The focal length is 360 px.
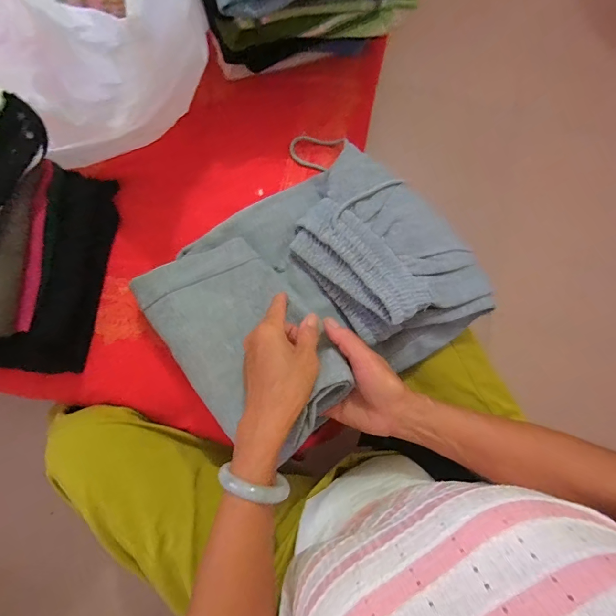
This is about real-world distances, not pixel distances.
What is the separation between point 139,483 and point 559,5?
174.8 cm

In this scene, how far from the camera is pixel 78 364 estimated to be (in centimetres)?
43.8

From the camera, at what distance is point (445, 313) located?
402mm

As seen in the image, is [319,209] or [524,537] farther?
[319,209]

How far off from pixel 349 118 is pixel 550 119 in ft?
3.994

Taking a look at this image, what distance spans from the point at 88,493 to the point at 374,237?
1.328ft

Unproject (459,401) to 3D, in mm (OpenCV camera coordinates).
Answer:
(175, 108, 421)

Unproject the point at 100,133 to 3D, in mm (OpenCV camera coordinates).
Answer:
(-241, -203, 425)

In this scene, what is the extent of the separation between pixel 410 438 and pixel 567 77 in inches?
57.19

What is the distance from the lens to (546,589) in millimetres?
192

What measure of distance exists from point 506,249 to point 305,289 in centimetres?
148.0

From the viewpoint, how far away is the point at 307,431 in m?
0.362

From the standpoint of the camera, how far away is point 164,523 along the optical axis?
381mm

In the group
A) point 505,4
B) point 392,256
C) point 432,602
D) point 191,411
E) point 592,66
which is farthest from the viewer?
point 505,4

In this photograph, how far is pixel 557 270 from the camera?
150.9cm

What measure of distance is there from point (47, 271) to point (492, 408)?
528mm

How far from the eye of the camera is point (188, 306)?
389mm

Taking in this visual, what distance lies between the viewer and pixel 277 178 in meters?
0.492

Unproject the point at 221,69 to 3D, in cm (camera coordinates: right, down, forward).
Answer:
(-12.7, -35.0, 53.6)

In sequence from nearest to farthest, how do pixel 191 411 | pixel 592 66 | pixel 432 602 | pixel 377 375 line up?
1. pixel 432 602
2. pixel 377 375
3. pixel 191 411
4. pixel 592 66

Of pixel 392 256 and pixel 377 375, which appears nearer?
pixel 377 375

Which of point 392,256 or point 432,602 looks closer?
point 432,602

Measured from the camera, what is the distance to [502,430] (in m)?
0.340
